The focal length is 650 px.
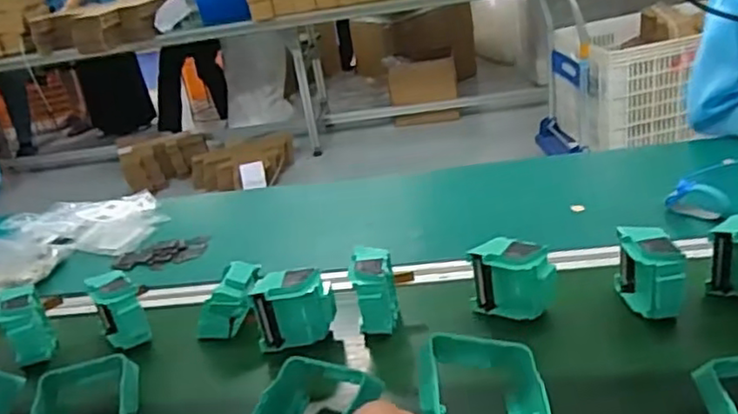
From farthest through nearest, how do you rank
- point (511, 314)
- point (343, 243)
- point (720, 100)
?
point (343, 243)
point (720, 100)
point (511, 314)

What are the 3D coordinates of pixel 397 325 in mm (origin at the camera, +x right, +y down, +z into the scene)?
(31, 128, 704)

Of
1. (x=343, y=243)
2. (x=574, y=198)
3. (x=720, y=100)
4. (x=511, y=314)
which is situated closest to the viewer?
(x=511, y=314)

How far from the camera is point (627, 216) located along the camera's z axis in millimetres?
1354

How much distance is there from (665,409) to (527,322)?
0.150m

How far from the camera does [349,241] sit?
1795 mm

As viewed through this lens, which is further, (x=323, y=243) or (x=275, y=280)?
(x=323, y=243)

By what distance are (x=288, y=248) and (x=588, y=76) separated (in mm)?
1398

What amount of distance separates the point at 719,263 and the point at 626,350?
12.8cm

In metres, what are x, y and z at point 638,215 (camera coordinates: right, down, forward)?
(0.545, 0.017, 1.318)

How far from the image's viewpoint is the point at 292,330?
702mm

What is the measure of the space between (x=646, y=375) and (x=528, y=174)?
1.011m

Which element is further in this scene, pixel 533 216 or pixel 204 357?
pixel 533 216

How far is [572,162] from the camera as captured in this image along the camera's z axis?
4.930ft

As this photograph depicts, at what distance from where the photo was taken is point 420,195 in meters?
1.791

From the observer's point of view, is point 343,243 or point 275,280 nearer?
point 275,280

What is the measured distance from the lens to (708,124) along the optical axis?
3.419 ft

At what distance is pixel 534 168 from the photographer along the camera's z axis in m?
1.598

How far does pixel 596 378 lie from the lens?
64.9 cm

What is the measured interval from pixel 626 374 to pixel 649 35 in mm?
2275

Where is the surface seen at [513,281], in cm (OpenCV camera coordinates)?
(15.2, 7.8, 68.5)

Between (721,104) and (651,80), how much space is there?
1578 mm

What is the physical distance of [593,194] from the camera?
1.453 metres
